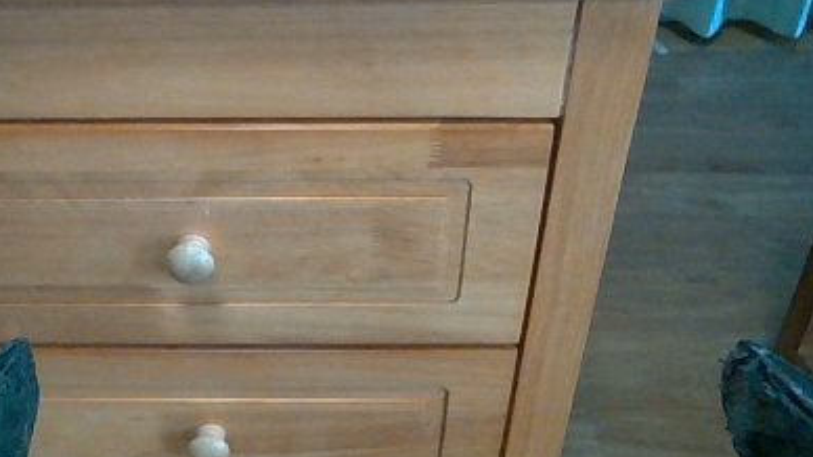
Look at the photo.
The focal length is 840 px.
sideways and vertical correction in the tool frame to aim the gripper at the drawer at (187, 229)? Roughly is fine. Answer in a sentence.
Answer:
Move 67 mm to the left and 179 mm down.
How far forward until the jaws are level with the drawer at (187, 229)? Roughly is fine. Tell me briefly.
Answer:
Close to 295 mm.
